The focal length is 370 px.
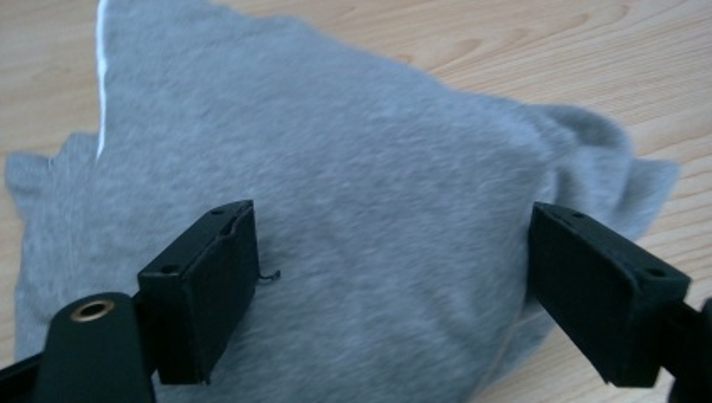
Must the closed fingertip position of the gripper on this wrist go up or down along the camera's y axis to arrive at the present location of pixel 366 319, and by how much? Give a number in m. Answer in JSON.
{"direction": "down", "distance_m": 0.032}

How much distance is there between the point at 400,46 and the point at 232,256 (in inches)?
7.84

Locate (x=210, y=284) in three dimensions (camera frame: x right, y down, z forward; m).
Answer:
(-0.029, 0.017, 0.073)

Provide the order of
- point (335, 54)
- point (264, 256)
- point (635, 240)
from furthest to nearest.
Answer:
point (335, 54) > point (635, 240) > point (264, 256)

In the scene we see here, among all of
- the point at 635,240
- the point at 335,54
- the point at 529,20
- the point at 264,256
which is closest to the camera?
the point at 264,256

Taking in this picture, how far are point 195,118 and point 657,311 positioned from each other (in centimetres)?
20.0

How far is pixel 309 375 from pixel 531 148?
0.446 feet

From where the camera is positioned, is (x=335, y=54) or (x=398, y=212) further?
(x=335, y=54)

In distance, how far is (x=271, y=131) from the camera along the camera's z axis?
18.5 centimetres

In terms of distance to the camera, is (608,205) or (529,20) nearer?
(608,205)

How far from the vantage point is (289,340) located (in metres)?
0.115

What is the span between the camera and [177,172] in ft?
0.572

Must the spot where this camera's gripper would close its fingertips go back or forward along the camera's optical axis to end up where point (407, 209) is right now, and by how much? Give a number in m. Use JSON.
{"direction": "forward", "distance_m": 0.043}

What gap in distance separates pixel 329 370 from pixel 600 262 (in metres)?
0.076

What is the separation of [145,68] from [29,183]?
0.087 meters

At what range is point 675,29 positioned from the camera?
244 millimetres

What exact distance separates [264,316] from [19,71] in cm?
24.4

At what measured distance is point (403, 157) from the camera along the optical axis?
0.170 meters

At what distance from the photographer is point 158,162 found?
0.178m

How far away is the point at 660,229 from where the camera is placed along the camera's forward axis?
17.2 centimetres

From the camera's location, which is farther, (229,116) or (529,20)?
(529,20)

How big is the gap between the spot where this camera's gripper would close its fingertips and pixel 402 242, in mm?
34

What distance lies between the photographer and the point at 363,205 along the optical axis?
0.522 feet

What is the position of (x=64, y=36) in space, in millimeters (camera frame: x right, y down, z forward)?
(-199, -113, 246)

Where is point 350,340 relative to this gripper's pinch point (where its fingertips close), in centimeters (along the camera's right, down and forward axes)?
(-1.1, 3.6, 0.1)

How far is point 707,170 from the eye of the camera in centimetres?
18.8

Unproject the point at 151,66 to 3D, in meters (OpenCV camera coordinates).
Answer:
(-0.121, -0.081, 0.215)
